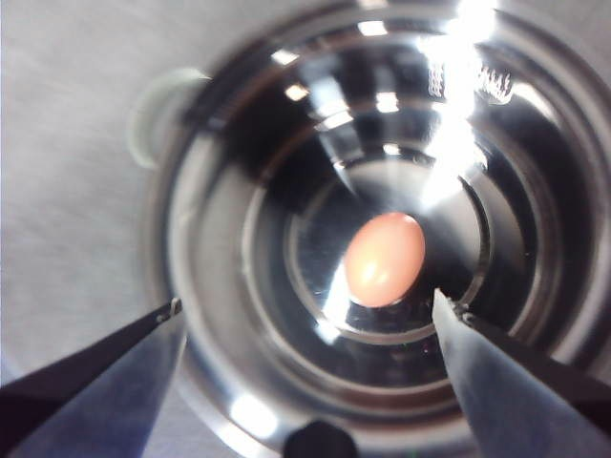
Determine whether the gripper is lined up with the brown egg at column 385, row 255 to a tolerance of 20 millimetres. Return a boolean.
false
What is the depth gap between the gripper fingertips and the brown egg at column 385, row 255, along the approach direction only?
approximately 0.10 metres
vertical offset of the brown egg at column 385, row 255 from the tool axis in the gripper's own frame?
0.03 metres down
